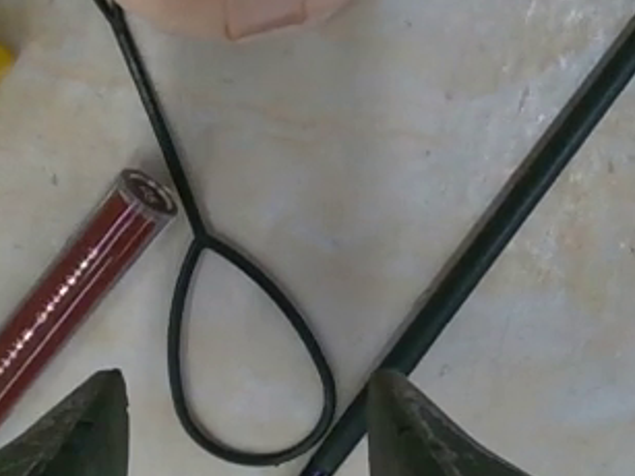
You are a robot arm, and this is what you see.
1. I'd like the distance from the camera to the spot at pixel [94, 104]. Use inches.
6.6 inches
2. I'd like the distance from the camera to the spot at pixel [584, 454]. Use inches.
7.6 inches
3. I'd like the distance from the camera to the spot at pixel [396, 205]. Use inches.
6.8 inches
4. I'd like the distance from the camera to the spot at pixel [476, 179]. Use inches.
6.7 inches
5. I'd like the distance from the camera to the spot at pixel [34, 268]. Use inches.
7.0 inches
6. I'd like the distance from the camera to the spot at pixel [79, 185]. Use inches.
6.8 inches
